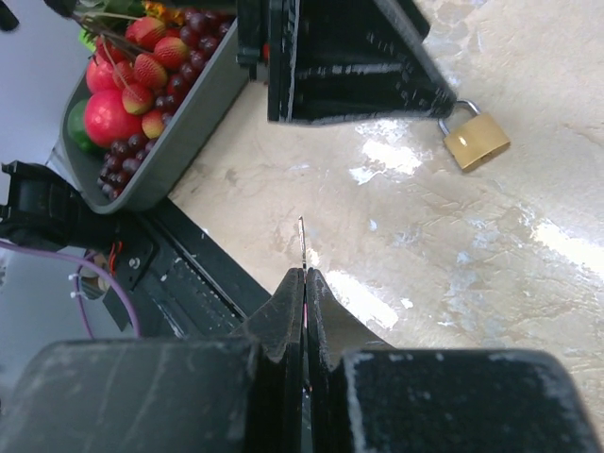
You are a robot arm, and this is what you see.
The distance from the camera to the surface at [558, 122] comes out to 25.4 centimetres.
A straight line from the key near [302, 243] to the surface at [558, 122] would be 22.0 centimetres long.
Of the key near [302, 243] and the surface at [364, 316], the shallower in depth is the surface at [364, 316].
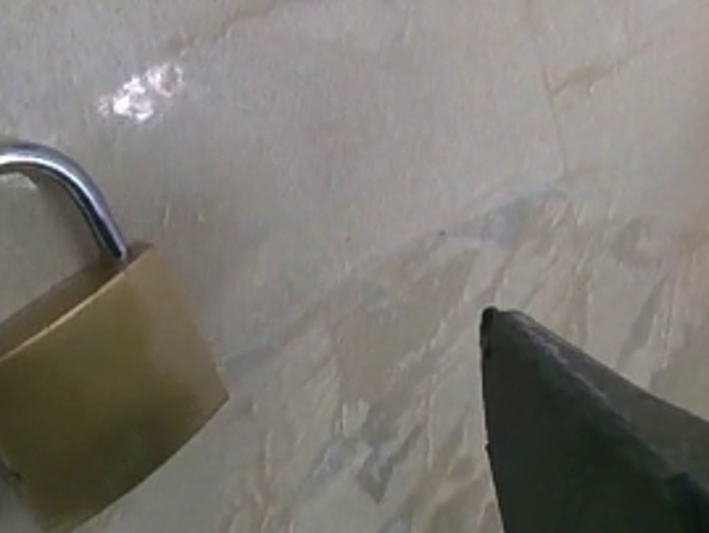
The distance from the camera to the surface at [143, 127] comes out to 16.6 centimetres.
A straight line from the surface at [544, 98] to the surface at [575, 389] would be 12.4 centimetres long.
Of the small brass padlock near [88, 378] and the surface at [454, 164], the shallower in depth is the small brass padlock near [88, 378].
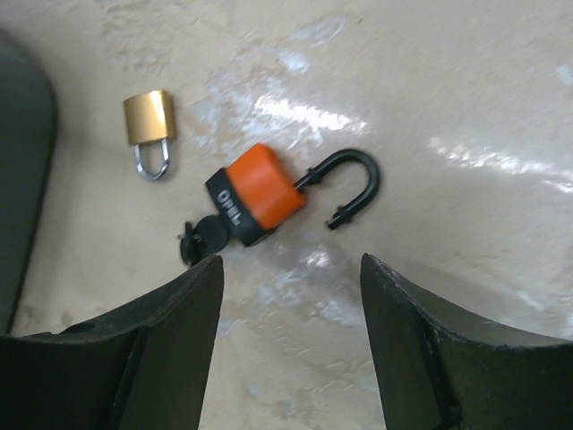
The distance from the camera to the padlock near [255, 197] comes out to 18.8 centimetres.
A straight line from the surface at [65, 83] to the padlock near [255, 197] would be 20.9 centimetres long.
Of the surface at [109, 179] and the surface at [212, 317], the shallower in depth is the surface at [212, 317].
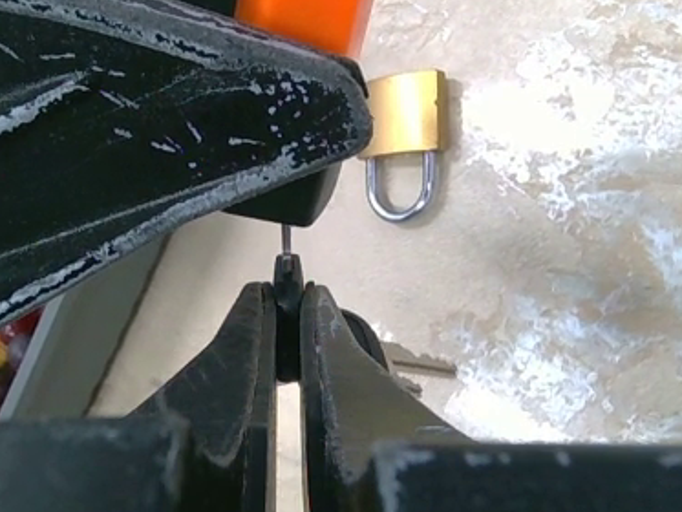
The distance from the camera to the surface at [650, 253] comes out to 23.3 centimetres.
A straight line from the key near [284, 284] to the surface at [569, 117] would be 15.4 centimetres long.
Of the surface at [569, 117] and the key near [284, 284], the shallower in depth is the key near [284, 284].
